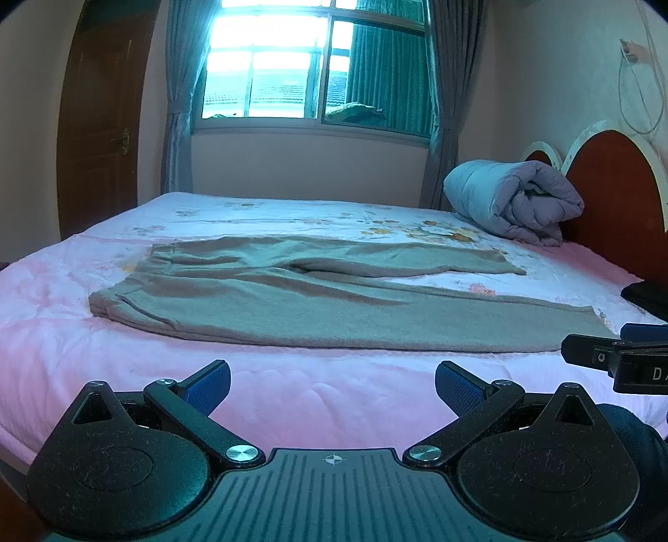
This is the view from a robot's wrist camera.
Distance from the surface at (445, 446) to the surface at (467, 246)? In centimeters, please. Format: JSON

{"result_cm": 88.7}

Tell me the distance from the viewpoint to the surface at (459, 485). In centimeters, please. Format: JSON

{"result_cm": 4.9}

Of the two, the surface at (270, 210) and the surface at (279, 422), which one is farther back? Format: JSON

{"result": "surface at (270, 210)"}

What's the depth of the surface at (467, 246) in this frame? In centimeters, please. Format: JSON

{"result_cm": 84.1}

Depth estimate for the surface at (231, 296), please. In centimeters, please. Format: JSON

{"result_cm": 42.5}

